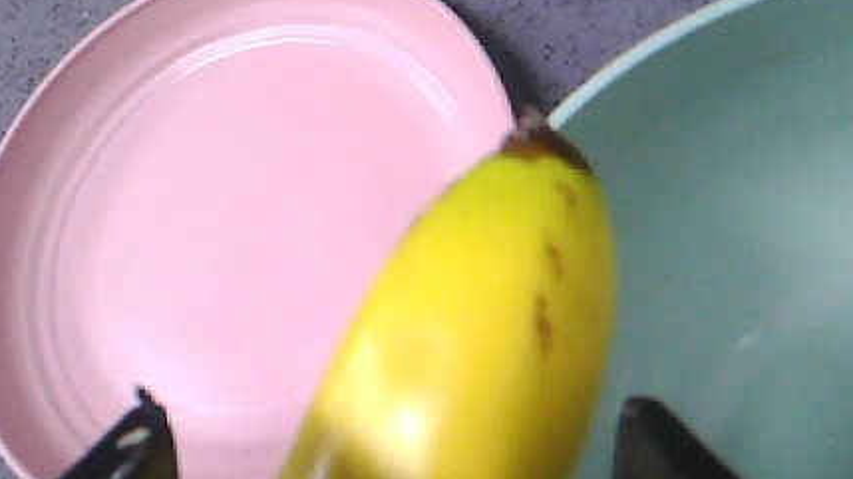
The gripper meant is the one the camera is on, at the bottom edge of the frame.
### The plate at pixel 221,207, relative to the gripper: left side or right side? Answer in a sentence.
For the plate at pixel 221,207, it's left.

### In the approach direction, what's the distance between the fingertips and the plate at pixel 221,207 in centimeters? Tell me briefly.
22.2 centimeters or so.

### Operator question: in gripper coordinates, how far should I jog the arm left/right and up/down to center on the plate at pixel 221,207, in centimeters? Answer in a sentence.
It's 5.5 centimeters to the left and 5.0 centimeters down in the gripper's frame.

